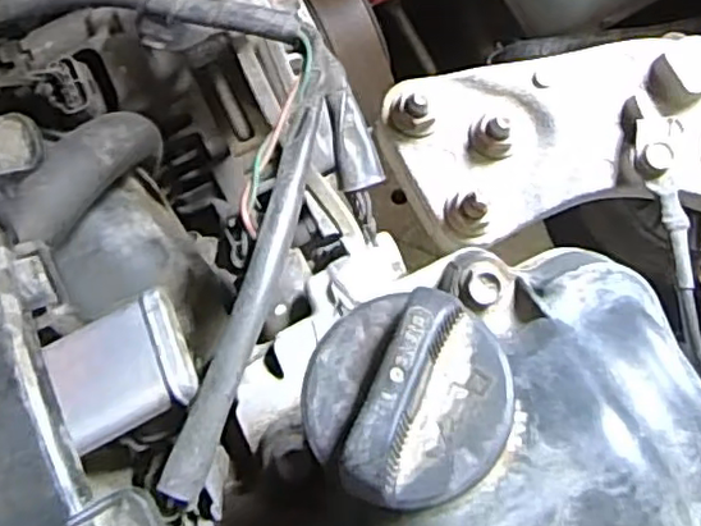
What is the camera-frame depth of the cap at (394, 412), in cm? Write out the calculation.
Opposite edges: (411, 291), (409, 511)
Actual span across the view ≈ 4.9 cm
Span in the image = √((411 − 409)² + (511 − 291)²) = 220 px
Focal length ≈ 780 px
Depth = focal length × actual span ÷ span in the image = 780 × 4.9 ÷ 220 = 17.4 cm
